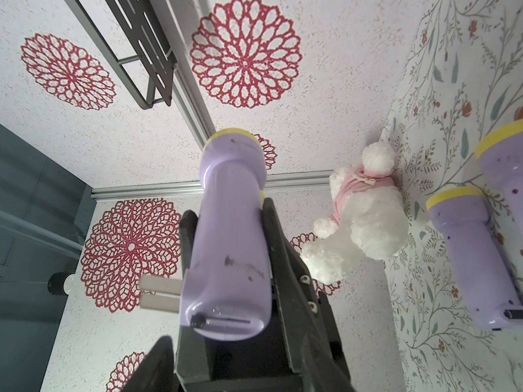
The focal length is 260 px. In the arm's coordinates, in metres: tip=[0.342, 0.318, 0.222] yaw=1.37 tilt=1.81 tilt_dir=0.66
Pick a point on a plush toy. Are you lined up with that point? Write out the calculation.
Plush toy: pixel (367, 227)
Going straight down, the gripper lands: right of the picture
Gap right in the picture ≈ 0.300 m (as if seen from straight overhead; perspective puts the point's pixel left of the landing spot)
Gap up in the picture ≈ -0.084 m
Picture right, in the arm's axes = (cos(yaw), sin(yaw)) = (cos(1.37), sin(1.37)) = (0.199, 0.980)
Picture up, in the arm's axes = (-sin(yaw), cos(yaw)) = (-0.980, 0.199)
Move = gap right * picture right + gap up * picture up = 0.300 * (0.199, 0.980) + (-0.084) * (-0.980, 0.199) = (0.142, 0.277) m
Goal = tip + move = (0.342, 0.318) + (0.142, 0.277) = (0.484, 0.595) m
Length of the move = sqrt(0.142^2 + 0.277^2) = 0.311 m
Lined up (within 0.02 m)? 0.311 >= 0.02, so no
